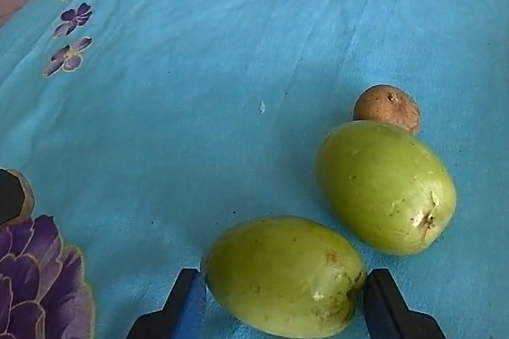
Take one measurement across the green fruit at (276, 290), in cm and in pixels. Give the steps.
Physical span ≈ 3.4 cm
Edges: (263, 331), (300, 217)
Span in pixels = √((300 − 263)² + (331 − 217)²) = 120 px
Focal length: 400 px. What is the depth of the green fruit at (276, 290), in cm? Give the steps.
Distance from the camera = focal length × physical span ÷ span in pixels = 400 × 3.4 ÷ 120 = 11.3 cm
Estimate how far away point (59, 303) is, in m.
0.15
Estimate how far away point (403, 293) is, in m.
0.12
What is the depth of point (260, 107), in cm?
18.5
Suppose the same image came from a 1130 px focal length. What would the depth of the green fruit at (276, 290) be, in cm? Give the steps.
Distance from the camera = focal length × physical span ÷ span in pixels = 1130 × 3.4 ÷ 120 = 32.0 cm
